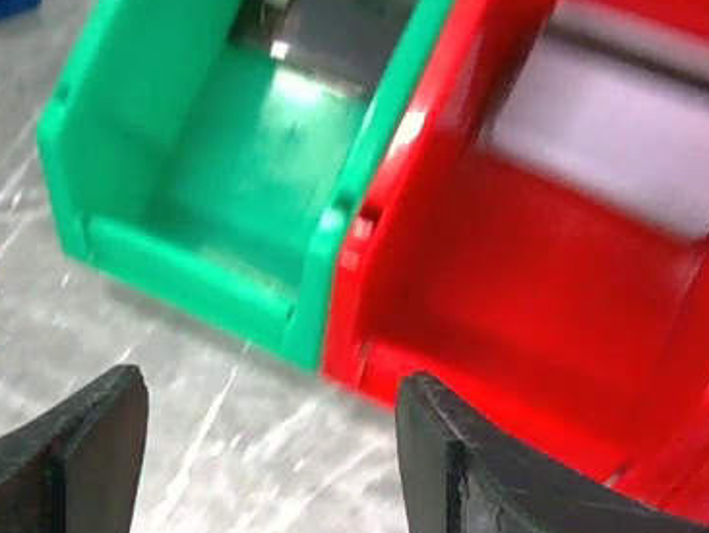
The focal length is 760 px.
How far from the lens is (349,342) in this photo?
0.859ft

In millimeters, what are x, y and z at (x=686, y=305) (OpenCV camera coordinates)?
(120, 14, 285)

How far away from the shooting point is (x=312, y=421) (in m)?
0.311

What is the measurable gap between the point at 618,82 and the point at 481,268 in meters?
0.085

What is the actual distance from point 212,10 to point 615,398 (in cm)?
22.5

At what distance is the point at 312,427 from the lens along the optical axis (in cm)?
31.1

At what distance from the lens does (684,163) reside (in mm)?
283

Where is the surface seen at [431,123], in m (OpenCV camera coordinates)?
(0.023, -0.044, 0.239)

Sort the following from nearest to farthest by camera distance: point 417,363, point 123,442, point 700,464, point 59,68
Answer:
1. point 123,442
2. point 700,464
3. point 417,363
4. point 59,68

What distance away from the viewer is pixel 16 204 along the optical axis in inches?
13.88

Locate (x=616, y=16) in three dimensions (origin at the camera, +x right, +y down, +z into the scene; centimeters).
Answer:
(9.7, -9.3, 29.4)

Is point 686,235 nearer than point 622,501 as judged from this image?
No

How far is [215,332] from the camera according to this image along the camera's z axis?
0.324 m

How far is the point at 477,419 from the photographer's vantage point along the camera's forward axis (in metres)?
0.114

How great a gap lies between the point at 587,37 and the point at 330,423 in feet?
0.589

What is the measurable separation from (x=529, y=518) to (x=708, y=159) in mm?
242

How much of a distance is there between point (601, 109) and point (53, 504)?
253mm

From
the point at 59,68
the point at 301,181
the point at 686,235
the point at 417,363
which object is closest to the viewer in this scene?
the point at 417,363

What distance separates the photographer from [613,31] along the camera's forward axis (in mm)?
295

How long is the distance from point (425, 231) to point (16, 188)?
19.6 centimetres

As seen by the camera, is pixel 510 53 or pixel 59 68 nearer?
pixel 510 53

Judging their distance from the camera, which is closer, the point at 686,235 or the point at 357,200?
the point at 357,200

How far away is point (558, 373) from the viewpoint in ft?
0.967
